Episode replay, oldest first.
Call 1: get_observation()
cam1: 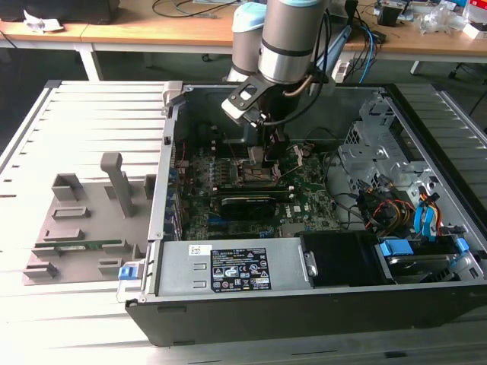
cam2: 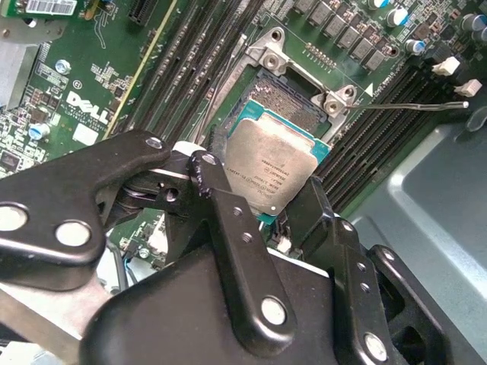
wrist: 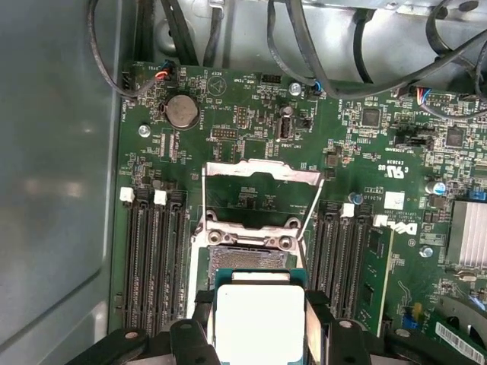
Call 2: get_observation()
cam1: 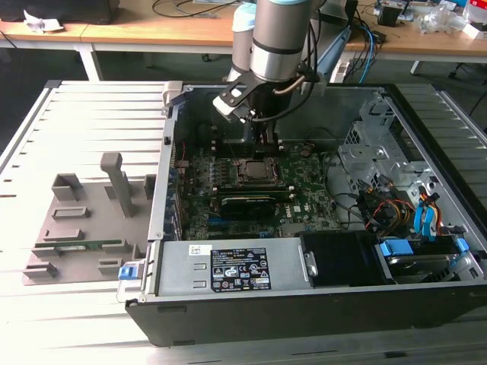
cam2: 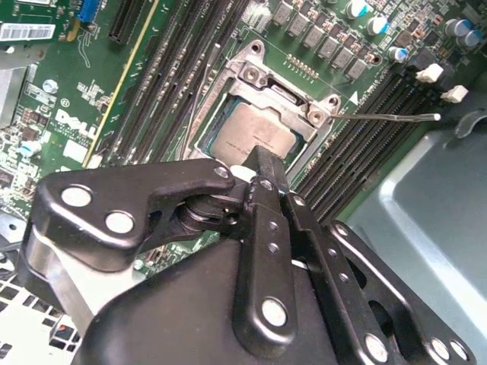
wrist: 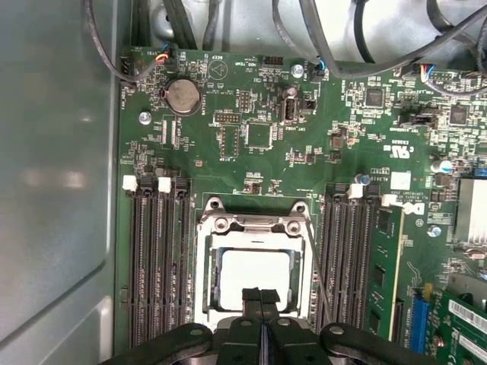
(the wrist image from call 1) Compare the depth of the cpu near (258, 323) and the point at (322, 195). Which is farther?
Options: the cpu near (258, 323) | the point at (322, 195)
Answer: the point at (322, 195)
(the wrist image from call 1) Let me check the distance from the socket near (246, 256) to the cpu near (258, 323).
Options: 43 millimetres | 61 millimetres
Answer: 61 millimetres
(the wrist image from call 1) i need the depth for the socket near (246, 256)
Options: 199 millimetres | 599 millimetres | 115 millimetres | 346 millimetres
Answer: 199 millimetres
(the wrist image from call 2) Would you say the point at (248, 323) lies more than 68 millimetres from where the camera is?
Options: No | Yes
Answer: Yes
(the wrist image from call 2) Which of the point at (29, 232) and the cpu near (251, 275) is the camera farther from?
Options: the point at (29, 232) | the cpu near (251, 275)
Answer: the cpu near (251, 275)
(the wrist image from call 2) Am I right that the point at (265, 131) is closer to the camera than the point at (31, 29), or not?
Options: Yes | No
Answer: No
